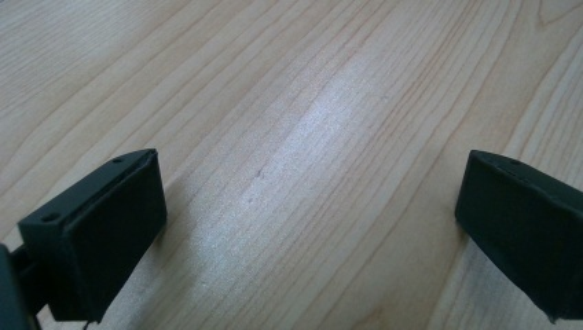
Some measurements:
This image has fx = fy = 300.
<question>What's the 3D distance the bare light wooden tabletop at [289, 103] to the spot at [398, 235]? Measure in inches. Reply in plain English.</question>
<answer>The distance from the bare light wooden tabletop at [289, 103] to the spot at [398, 235] is 2.4 inches.</answer>
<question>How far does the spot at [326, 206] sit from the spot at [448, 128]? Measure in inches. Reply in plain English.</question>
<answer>The distance separating the spot at [448, 128] and the spot at [326, 206] is roughly 2.2 inches.</answer>
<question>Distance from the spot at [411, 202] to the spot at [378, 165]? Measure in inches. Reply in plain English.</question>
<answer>Between the spot at [378, 165] and the spot at [411, 202], the distance is 0.6 inches.</answer>
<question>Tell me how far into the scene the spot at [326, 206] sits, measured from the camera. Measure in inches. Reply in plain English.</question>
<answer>Measured from the camera, the spot at [326, 206] is 3.9 inches away.</answer>
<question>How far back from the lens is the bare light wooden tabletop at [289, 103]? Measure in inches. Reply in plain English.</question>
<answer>The camera sees the bare light wooden tabletop at [289, 103] at a depth of 4.5 inches.</answer>
